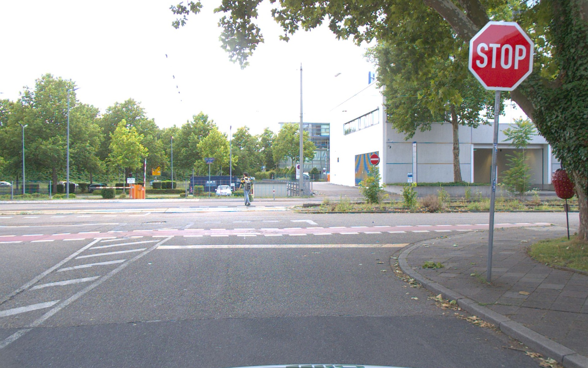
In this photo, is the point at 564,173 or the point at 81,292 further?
the point at 564,173

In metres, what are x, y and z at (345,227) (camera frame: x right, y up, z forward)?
(1.41, -1.35, 14.98)

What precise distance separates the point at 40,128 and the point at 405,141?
179ft

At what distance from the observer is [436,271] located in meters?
8.05

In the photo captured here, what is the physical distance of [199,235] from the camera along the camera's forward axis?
1328cm

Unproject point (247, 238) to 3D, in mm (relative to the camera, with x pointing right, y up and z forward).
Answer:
(-1304, -1394, 12629)

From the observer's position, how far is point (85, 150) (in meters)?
74.7

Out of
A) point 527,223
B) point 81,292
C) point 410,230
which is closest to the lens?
point 81,292

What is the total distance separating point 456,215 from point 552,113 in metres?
11.3

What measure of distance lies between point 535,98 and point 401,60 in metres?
3.25

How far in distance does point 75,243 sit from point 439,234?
366 inches

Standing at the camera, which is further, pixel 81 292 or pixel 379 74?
pixel 379 74

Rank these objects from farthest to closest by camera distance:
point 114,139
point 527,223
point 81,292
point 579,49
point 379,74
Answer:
point 114,139
point 527,223
point 379,74
point 579,49
point 81,292

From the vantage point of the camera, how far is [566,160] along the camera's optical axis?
30.1 ft

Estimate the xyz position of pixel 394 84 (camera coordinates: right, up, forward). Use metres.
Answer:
(2.23, 2.15, 11.53)

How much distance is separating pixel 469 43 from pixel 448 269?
339cm

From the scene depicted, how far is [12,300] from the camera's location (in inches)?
242

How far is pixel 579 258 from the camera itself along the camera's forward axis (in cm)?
798

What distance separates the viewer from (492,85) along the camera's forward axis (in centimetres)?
681

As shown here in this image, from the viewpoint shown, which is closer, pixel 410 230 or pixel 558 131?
pixel 558 131

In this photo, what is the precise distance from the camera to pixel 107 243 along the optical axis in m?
11.3

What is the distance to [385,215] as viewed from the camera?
777 inches

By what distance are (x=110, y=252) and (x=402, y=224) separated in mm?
9556
